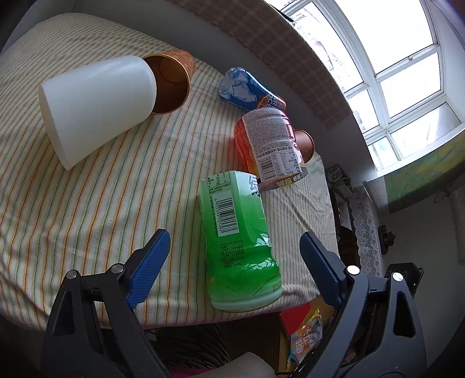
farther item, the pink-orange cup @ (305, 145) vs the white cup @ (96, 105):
The pink-orange cup.
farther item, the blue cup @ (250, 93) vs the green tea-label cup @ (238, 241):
The blue cup.
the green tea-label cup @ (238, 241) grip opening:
4.9 cm.
